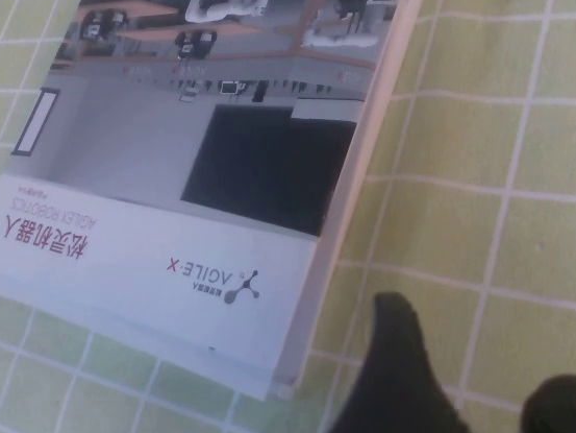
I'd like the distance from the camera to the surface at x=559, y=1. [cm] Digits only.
26.8
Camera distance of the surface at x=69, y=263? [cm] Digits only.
31.0
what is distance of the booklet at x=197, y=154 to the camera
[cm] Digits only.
29.4
